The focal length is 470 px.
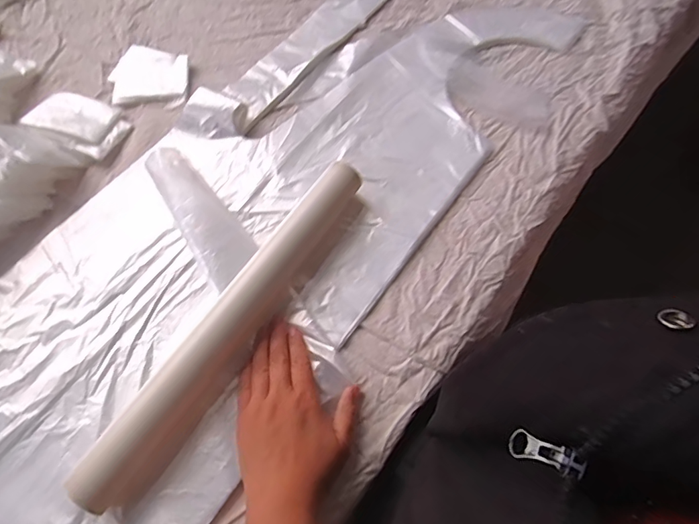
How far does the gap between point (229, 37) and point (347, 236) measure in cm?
34.3

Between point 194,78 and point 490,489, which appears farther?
point 194,78

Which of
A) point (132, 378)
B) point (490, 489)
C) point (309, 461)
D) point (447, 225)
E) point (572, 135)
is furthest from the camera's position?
point (572, 135)

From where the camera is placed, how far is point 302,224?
46.6cm

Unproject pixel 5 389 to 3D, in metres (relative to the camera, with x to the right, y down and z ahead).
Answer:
(-0.300, 0.111, 0.395)

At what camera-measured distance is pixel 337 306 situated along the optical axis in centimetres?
44.8

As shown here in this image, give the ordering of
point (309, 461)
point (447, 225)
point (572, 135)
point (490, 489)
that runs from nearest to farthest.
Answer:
point (490, 489)
point (309, 461)
point (447, 225)
point (572, 135)

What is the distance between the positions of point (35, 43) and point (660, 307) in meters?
0.75

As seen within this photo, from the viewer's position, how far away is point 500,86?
57.7 cm

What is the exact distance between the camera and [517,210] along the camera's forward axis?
1.657 ft

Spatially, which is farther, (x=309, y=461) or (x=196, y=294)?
(x=196, y=294)

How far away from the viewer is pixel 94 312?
43.0 centimetres

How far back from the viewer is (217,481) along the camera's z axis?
376 millimetres

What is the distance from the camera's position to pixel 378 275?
0.46 meters

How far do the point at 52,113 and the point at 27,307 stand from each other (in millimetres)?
234

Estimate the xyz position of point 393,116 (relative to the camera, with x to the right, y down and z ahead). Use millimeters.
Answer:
(50, -168, 545)

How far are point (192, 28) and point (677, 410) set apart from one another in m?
0.66

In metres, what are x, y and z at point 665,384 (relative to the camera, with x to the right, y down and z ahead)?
(0.101, 0.039, 0.163)

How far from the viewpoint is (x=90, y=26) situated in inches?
24.13

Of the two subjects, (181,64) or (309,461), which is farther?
(181,64)

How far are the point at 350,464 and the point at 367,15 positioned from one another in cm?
54.5

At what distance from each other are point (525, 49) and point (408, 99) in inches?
6.90

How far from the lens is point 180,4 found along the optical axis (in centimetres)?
63.6
